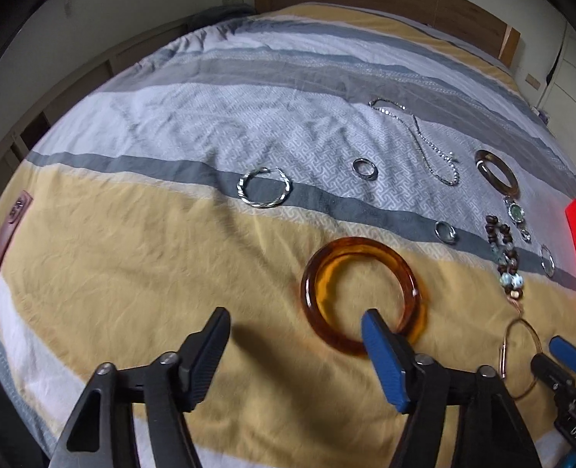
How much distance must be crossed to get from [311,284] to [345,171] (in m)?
0.10

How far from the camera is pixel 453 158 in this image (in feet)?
0.69

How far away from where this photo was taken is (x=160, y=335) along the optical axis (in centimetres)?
11.8

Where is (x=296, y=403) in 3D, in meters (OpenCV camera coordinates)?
(0.004, 0.090, 0.103)

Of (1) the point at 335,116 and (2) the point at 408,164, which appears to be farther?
(1) the point at 335,116

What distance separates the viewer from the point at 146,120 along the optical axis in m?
0.24

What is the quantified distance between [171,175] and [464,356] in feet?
0.85

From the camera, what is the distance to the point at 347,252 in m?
0.15

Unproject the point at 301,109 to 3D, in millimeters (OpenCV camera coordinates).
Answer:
(14, -144, 247)

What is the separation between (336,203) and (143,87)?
1.384ft

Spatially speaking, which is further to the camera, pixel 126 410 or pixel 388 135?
pixel 388 135

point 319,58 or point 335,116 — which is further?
point 319,58

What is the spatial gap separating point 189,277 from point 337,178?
13.3 centimetres

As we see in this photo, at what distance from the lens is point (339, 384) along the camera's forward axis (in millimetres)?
108

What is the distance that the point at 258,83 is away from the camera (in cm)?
29.1

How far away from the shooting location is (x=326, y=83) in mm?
303

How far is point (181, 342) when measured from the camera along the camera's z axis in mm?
117
